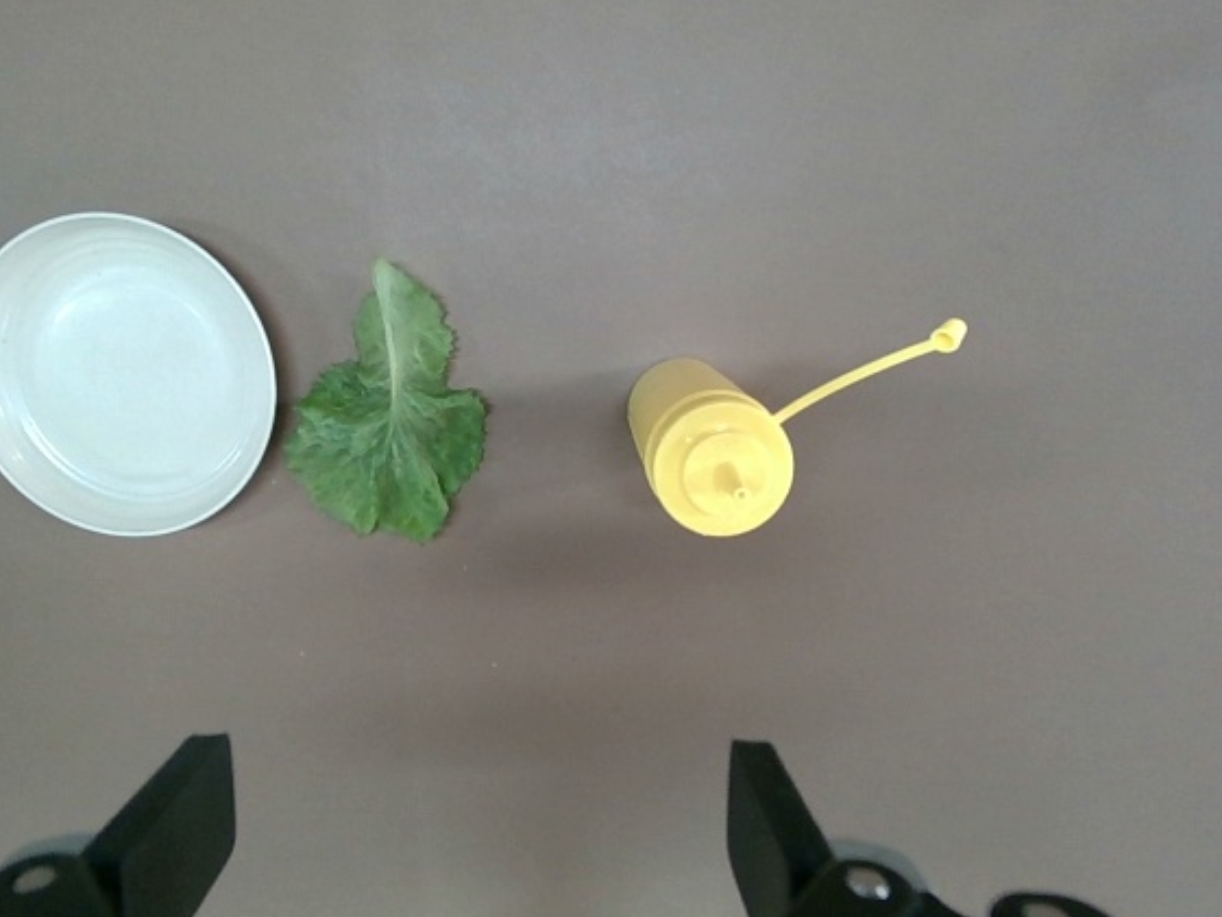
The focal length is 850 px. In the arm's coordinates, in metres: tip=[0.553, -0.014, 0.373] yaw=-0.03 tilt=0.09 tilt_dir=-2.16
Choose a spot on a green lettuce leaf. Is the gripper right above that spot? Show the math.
Green lettuce leaf: pixel (386, 417)
Spot straight below the gripper: (550, 434)
Offset right in the image ≈ -0.099 m
Offset up in the image ≈ 0.015 m
Image right, in the arm's axes = (cos(yaw), sin(yaw)) = (cos(-0.03), sin(-0.03)) = (1.000, -0.030)
Image up, in the arm's axes = (-sin(yaw), cos(yaw)) = (0.030, 1.000)
Move = offset right × image right + offset up × image up = -0.099 × (1.000, -0.030) + 0.015 × (0.030, 1.000) = (-0.099, 0.018) m
Goal = tip + move = (0.553, -0.014) + (-0.099, 0.018) = (0.454, 0.004) m
Length of the move = √((-0.099)² + 0.018²) = 0.101 m
Lined up (within 0.02 m)? 0.101 ≥ 0.02, so no
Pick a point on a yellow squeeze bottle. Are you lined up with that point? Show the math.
Yellow squeeze bottle: pixel (711, 447)
Spot straight below the gripper: (550, 434)
Offset right in the image ≈ 0.073 m
Offset up in the image ≈ 0.023 m
Image right, in the arm's axes = (cos(yaw), sin(yaw)) = (cos(-0.03), sin(-0.03)) = (1.000, -0.030)
Image up, in the arm's axes = (-sin(yaw), cos(yaw)) = (0.030, 1.000)
Move = offset right × image right + offset up × image up = 0.073 × (1.000, -0.030) + 0.023 × (0.030, 1.000) = (0.074, 0.021) m
Goal = tip + move = (0.553, -0.014) + (0.074, 0.021) = (0.627, 0.007) m
Length of the move = √(0.074² + 0.021²) = 0.077 m
Lined up (within 0.02 m)? 0.077 ≥ 0.02, so no
